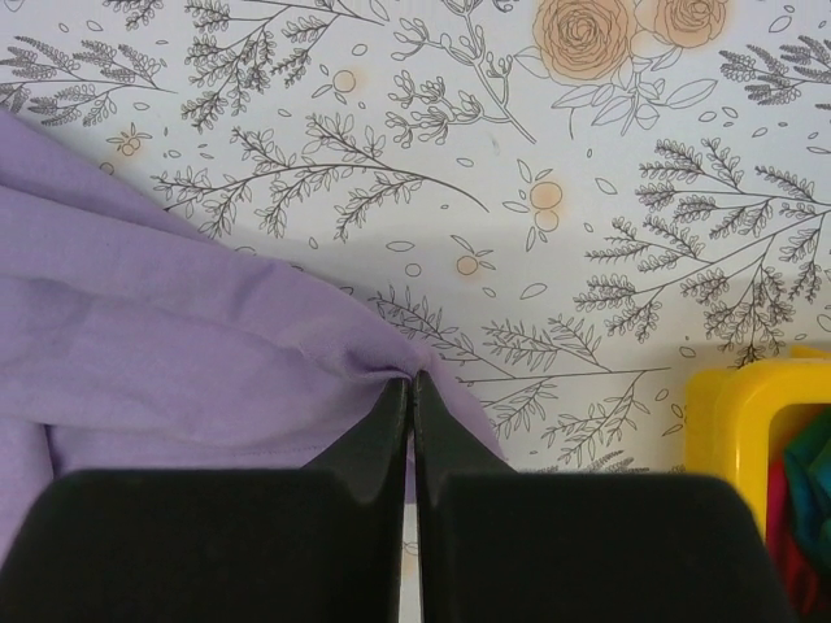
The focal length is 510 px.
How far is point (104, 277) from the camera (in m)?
0.20
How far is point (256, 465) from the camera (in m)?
0.21
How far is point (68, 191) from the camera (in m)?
0.20
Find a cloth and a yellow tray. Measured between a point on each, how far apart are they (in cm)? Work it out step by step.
Cloth: pixel (809, 451), depth ≈ 19.0 cm
Yellow tray: pixel (745, 414), depth ≈ 15.0 cm
Offset in the image plane ≈ 5.5 cm
Depth offset = 19.0 - 15.0 = 4.0 cm
Distance = √(offset in the image plane² + depth offset²) = √(5.5² + 4.0²) = 6.8 cm
